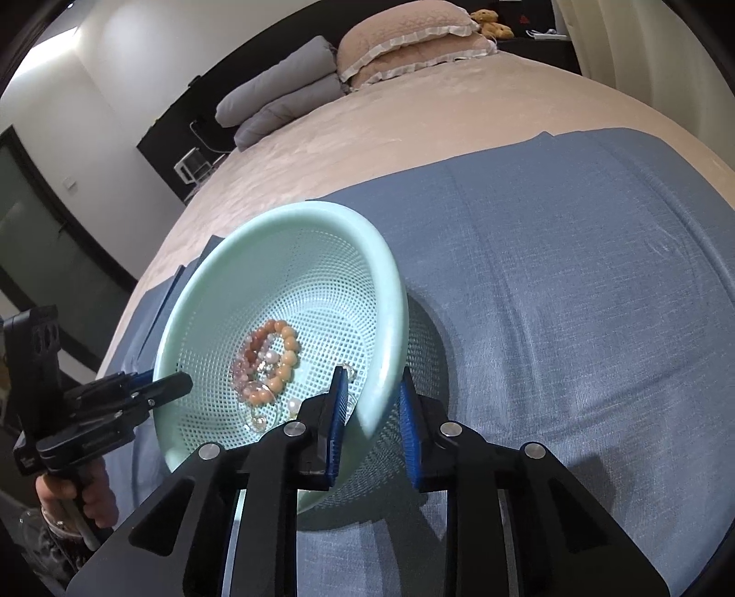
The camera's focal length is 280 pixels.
How far into the scene is the beads at (280, 348), counting from the camera in centimetres? Leave out the unit.
Answer:
20.9
Along the camera's viewing axis, how much farther is the spot at pixel (282, 110) than the spot at pixel (465, 367) in centimetres? Leave out the unit.
Answer:
79.0
Any idea how far the spot at pixel (465, 367) is from the beads at (280, 348) in centimetres? Leave out the unit.
Answer:
13.6
Please estimate how far the spot at pixel (197, 154) lies from the spot at pixel (301, 145). In centimetres, please. Leave out the unit.
Answer:
119.3
